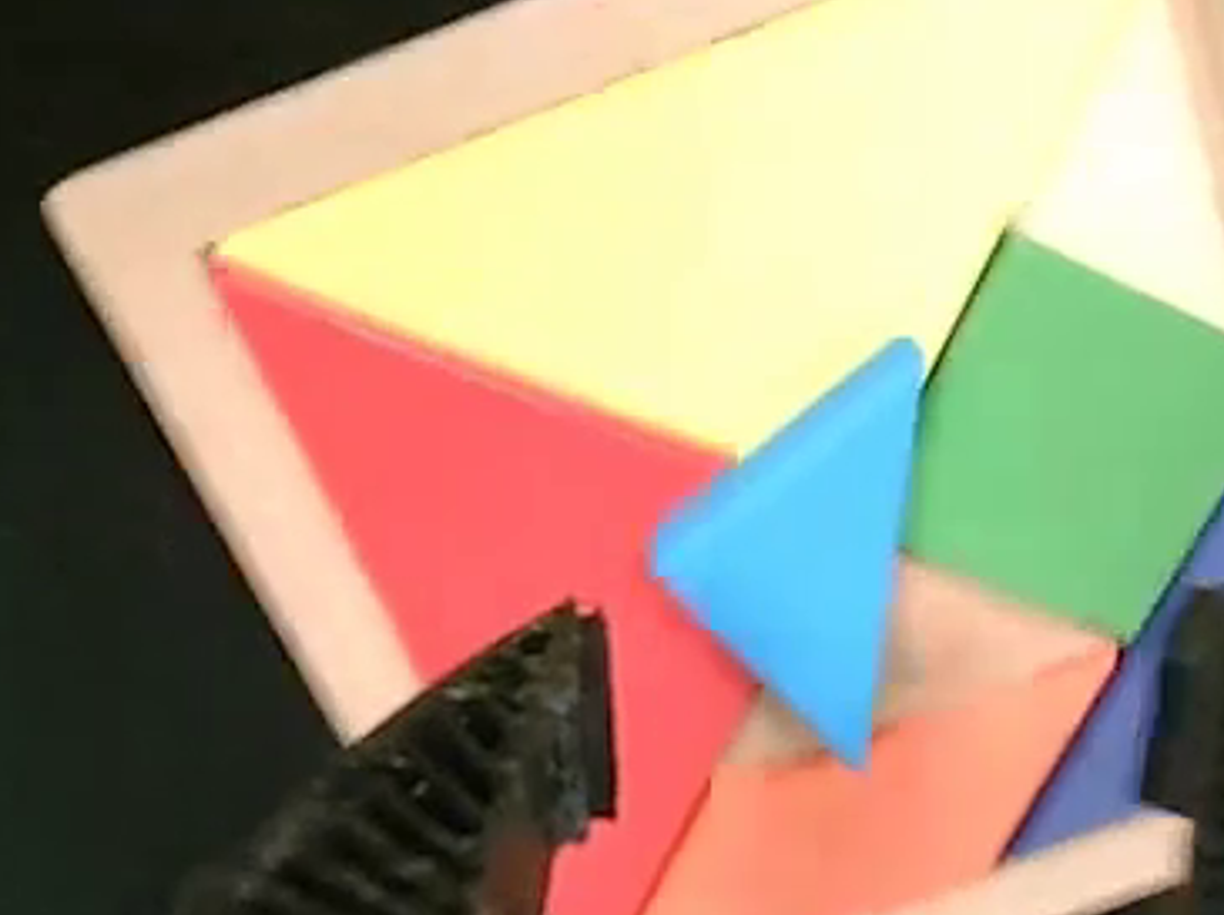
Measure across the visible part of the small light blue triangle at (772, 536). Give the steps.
Physical size: about 2.5 cm
Endpoints: (665, 521), (898, 555)
Apparent size = sqrt((898 - 665)^2 + (555 - 521)^2) = 235 px
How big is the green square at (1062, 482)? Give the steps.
Physical size: about 3.7 cm
Endpoints: (1007, 597), (1151, 299)
Apparent size = sqrt((1151 - 1007)^2 + (597 - 299)^2) = 331 px
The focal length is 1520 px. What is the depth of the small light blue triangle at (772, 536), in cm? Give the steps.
Depth = focal length * physical size / apparent size = 1520 * 2.5 / 235 = 16.2 cm
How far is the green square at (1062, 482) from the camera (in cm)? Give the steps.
Depth = focal length * physical size / apparent size = 1520 * 3.7 / 331 = 17.0 cm
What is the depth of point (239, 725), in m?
0.17
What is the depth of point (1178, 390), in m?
0.17
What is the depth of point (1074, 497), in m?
0.17
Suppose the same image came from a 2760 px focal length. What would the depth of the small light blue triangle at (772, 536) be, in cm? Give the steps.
Depth = focal length * physical size / apparent size = 2760 * 2.5 / 235 = 29.4 cm
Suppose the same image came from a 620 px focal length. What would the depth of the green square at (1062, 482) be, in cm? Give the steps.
Depth = focal length * physical size / apparent size = 620 * 3.7 / 331 = 6.9 cm
